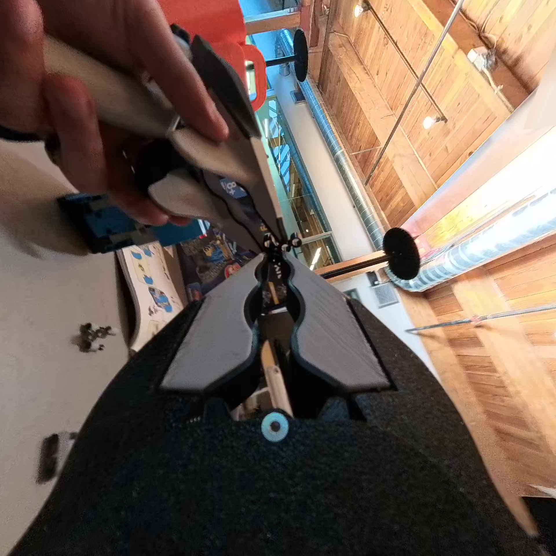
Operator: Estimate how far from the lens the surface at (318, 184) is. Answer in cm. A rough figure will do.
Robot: 467
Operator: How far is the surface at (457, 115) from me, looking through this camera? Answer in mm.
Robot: 2625
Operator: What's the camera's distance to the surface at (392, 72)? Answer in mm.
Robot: 3338
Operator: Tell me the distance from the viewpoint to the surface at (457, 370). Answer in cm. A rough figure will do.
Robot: 362
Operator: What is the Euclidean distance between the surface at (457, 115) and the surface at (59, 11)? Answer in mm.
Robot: 3706
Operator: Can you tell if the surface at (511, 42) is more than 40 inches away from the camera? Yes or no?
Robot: Yes
